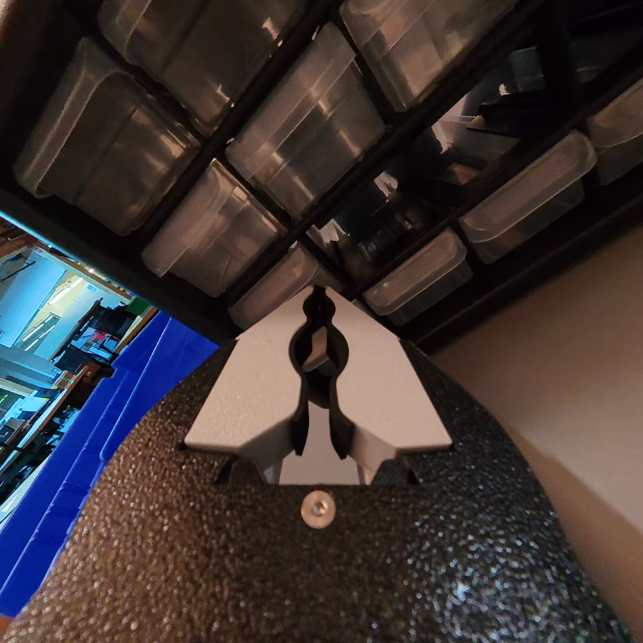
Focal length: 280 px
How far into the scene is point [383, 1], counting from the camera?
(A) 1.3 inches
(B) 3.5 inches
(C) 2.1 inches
(B) 3.5 inches
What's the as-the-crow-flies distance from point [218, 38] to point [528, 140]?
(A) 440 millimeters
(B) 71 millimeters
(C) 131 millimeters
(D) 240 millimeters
(C) 131 millimeters
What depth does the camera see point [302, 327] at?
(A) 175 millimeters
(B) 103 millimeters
(B) 103 millimeters
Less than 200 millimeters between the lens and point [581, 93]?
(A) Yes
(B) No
(A) Yes
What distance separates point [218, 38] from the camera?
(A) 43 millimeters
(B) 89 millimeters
(B) 89 millimeters
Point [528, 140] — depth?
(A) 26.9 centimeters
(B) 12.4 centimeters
(B) 12.4 centimeters
